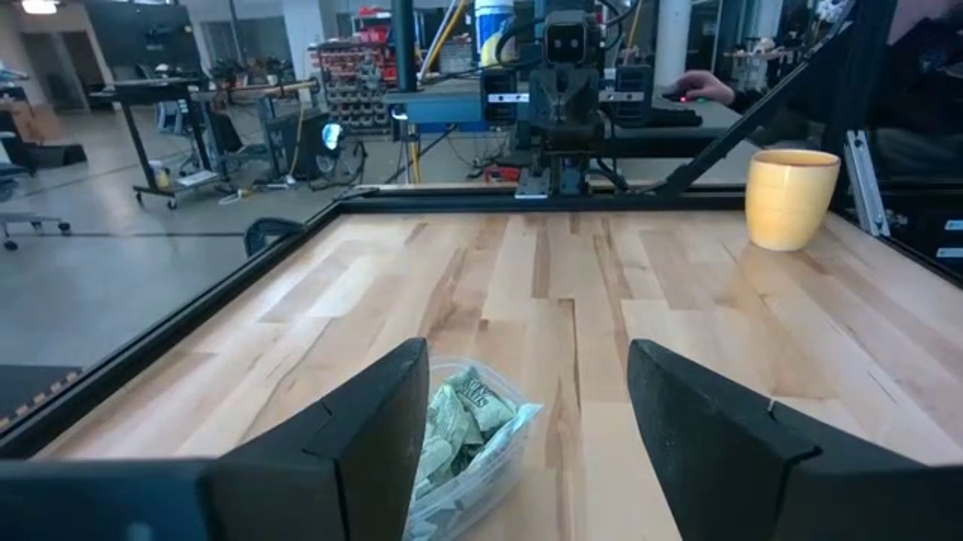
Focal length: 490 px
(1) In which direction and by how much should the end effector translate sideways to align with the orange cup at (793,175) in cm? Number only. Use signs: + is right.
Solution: 26.5
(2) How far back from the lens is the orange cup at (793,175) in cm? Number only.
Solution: 43.4
